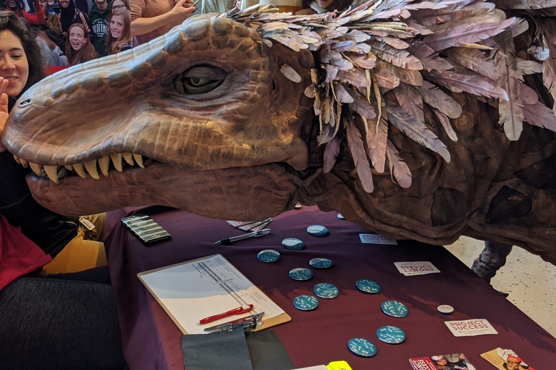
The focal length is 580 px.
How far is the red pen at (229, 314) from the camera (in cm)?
146.9
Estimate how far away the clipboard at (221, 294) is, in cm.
151.9
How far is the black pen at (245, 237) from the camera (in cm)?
190.3
